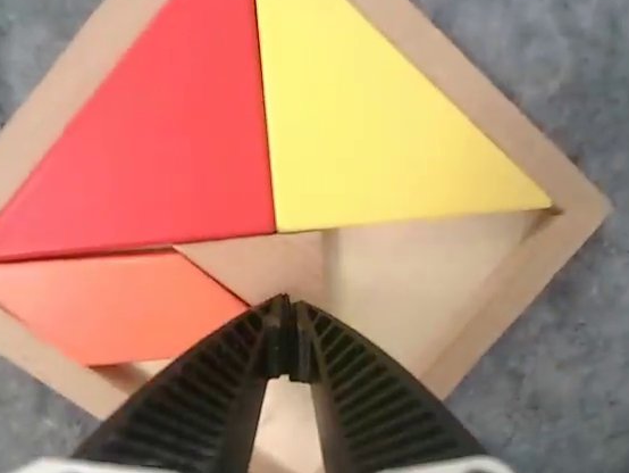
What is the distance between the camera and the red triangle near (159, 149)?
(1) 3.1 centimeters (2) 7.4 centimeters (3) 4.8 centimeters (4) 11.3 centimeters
4
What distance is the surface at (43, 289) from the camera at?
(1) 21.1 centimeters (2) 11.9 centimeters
2
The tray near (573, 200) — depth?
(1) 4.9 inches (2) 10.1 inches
1
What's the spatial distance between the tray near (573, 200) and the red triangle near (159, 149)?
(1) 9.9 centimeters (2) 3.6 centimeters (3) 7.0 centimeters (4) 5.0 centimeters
1
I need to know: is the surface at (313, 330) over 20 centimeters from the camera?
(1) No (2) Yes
1
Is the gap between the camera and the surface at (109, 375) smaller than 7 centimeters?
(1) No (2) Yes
1
